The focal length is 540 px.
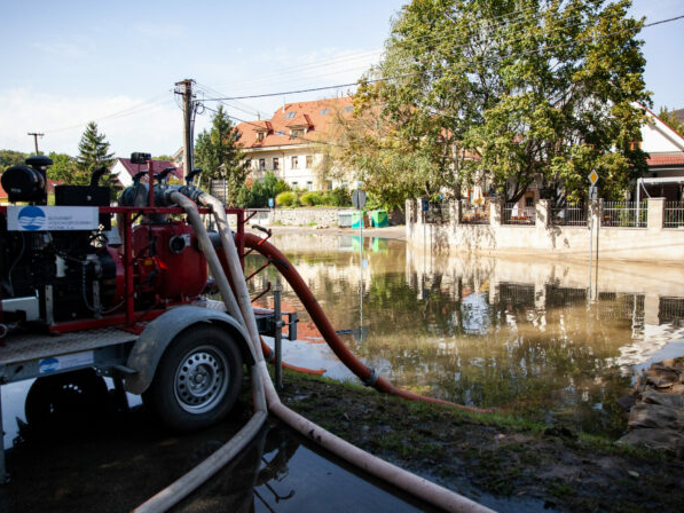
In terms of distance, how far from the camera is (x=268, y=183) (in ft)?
190

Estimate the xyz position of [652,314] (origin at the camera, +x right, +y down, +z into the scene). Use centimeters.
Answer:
(729, 136, 1300)

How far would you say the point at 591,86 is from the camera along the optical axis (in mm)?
24447

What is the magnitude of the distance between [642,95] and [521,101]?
5.00 metres

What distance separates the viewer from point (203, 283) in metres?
6.05

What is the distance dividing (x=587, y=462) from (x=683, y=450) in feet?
3.41

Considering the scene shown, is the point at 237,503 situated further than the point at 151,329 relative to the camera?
No

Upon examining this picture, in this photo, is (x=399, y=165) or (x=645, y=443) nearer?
(x=645, y=443)

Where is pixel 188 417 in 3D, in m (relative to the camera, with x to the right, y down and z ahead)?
(-1.38, 1.45, 4.84)

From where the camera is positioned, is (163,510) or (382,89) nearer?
(163,510)

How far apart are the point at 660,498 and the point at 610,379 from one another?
4.79m

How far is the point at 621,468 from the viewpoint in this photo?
4335 mm

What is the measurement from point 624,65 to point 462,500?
25.4 metres

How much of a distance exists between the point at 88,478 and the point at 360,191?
14.3 metres

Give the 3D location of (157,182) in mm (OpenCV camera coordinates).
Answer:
(-2230, -893, 6497)

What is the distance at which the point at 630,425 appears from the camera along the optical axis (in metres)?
5.88

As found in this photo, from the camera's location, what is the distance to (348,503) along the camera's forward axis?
382 cm

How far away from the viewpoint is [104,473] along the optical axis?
4229mm

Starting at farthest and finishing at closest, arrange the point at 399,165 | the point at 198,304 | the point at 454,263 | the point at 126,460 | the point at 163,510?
the point at 399,165, the point at 454,263, the point at 198,304, the point at 126,460, the point at 163,510

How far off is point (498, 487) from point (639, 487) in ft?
3.30

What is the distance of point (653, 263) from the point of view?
23.2 meters

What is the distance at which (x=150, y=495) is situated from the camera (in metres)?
3.88

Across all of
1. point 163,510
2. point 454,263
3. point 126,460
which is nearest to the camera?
point 163,510
